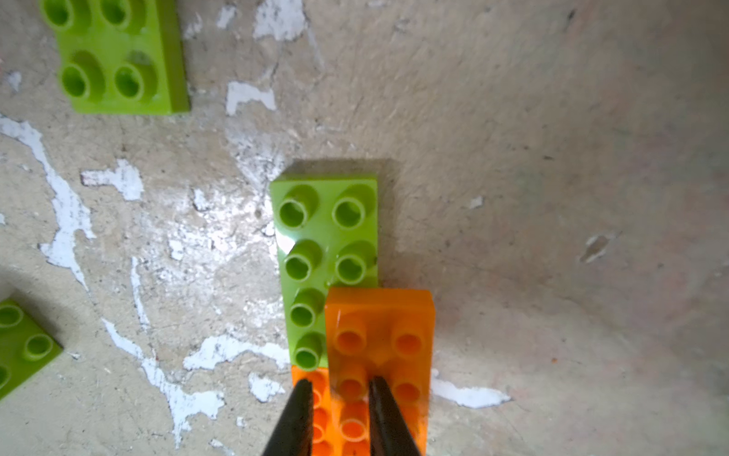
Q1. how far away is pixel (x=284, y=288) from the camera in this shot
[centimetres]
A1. 9.7 cm or so.

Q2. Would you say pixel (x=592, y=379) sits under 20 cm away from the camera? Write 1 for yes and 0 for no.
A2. 1

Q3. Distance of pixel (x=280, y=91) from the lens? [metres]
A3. I'd say 0.088 m.

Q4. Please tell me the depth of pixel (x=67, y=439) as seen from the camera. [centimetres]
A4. 15.2 cm, roughly.

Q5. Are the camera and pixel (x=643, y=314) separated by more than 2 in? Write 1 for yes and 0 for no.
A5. 1

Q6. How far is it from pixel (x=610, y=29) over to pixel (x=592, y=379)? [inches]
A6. Around 4.1 in, point to point.

